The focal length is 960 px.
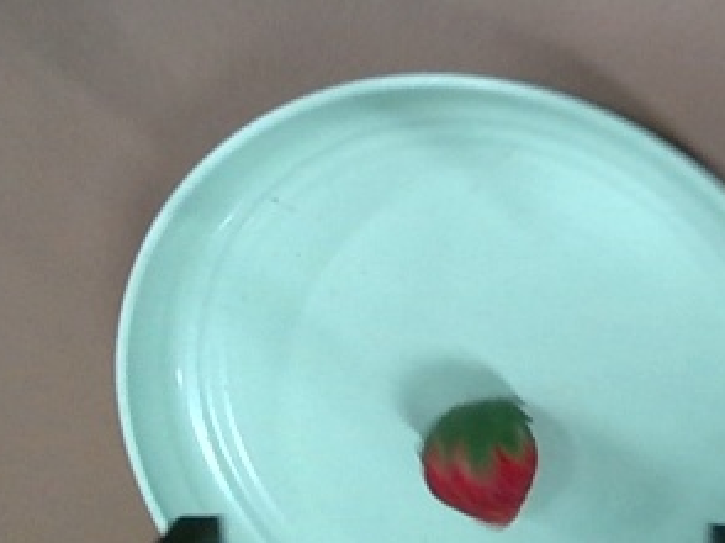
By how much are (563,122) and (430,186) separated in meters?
0.040

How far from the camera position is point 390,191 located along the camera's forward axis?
0.815 feet

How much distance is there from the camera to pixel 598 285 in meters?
0.240

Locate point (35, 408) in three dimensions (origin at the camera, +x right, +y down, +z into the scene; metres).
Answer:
(-0.104, 0.044, 0.333)

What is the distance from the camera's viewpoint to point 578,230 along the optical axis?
236 mm

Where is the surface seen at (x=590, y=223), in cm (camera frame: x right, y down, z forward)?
(5.7, -1.2, 23.4)

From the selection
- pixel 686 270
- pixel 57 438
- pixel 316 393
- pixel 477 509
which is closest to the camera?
pixel 686 270

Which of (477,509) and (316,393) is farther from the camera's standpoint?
(316,393)

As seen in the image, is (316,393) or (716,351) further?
(316,393)

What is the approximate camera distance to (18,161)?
0.301 m

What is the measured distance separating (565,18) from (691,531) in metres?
0.142

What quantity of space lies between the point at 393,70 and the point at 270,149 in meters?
0.037

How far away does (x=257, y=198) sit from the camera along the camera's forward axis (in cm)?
25.7

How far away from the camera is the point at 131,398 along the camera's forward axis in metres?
0.286

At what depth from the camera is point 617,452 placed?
25.5cm

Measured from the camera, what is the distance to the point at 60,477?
34.0cm

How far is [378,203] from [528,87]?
5.5 cm

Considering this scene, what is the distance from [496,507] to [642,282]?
71 millimetres

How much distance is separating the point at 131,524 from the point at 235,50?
0.543 feet

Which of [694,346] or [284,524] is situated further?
[284,524]

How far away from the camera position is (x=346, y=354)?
0.275 metres

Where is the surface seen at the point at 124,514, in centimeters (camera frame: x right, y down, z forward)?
(-7.7, 8.0, 33.6)

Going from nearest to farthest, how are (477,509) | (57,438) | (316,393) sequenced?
1. (477,509)
2. (316,393)
3. (57,438)
